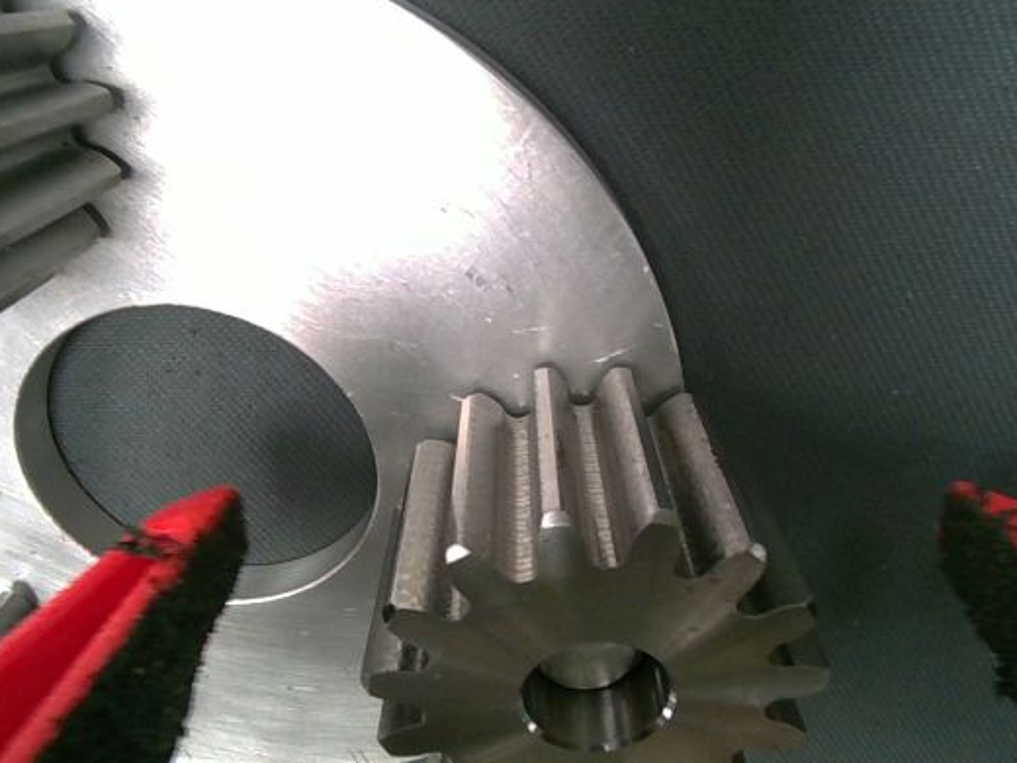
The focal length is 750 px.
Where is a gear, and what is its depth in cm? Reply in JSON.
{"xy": [564, 644], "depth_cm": 7.8}
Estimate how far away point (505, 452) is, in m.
0.092
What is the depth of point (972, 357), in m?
0.109
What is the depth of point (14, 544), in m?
0.113
